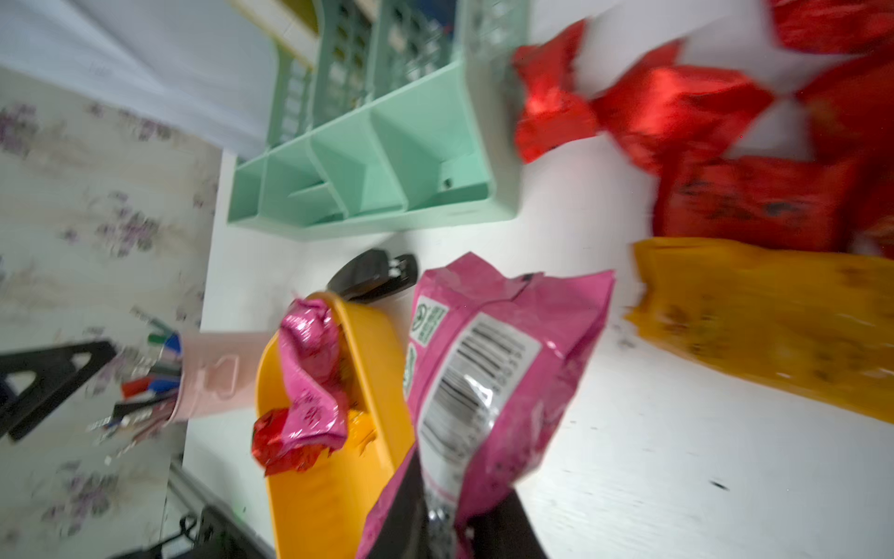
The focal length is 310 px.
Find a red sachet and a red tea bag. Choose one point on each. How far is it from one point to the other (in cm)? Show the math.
Red sachet: at (668, 111), depth ≈ 16.0 cm
Red tea bag: at (771, 202), depth ≈ 13.3 cm
Offset across the image ≈ 5.5 cm
Depth offset = 16.0 − 13.3 = 2.7 cm
Total distance = √(offset across the image² + depth offset²) = √(5.5² + 2.7²) = 6.1 cm
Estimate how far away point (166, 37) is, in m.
0.317
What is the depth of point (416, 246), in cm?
29.4
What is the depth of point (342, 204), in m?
0.308
